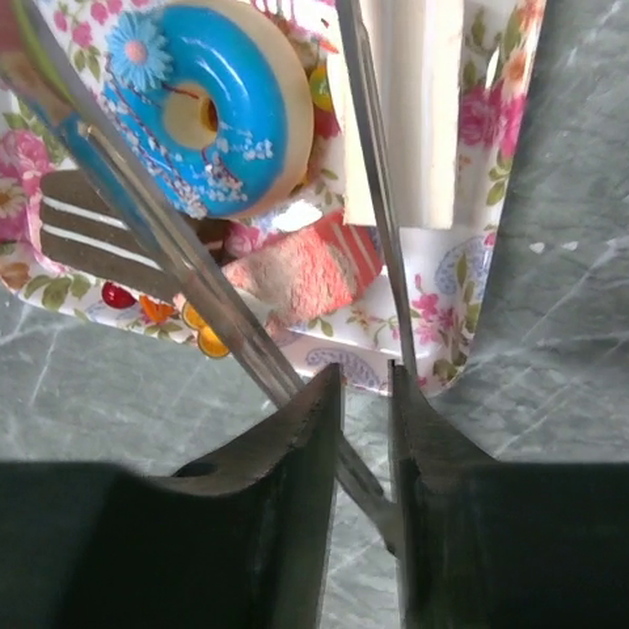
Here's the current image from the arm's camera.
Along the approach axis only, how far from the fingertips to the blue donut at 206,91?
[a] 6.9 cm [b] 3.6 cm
a
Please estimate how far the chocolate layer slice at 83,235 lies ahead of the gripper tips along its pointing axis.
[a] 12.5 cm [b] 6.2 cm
b
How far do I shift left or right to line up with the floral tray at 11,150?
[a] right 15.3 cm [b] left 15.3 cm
b
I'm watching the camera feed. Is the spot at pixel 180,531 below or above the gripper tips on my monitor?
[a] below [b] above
a
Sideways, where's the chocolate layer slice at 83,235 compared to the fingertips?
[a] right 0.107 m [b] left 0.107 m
b
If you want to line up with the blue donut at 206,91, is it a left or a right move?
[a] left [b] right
a
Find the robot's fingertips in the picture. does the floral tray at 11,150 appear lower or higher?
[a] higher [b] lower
a
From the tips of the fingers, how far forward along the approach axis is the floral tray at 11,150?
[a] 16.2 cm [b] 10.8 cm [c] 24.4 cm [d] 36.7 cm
b
